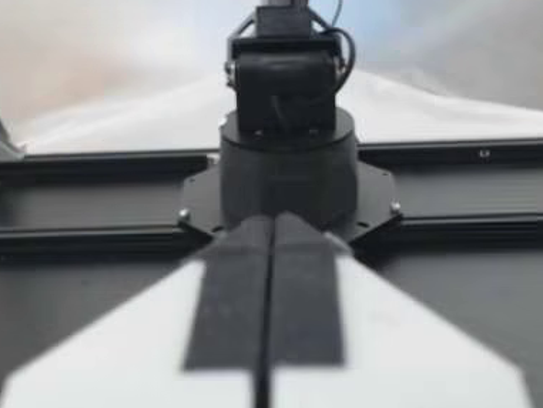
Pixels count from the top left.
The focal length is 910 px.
Operator: I'm wondering how far the spot at [520, 268] is from the spot at [479, 241]. I need it in cm. Round it.
Robot: 6cm
Operator: I want to know how far the spot at [479, 241] is from the camera. I need it in cm. Round it.
Robot: 83cm
Operator: I want to know how far the spot at [520, 268] is from the camera. I need it in cm. Round it.
Robot: 78cm
Operator: need distance the spot at [493, 156] to the spot at [431, 74]
I need it in cm. Round it.
Robot: 11cm
Operator: In terms of distance from the camera, by what margin does the spot at [493, 156] exceed the spot at [291, 72], in cm? Round it.
Robot: 28cm
Operator: How far from the camera would you say the spot at [526, 234] is, in cm? Round it.
Robot: 84cm
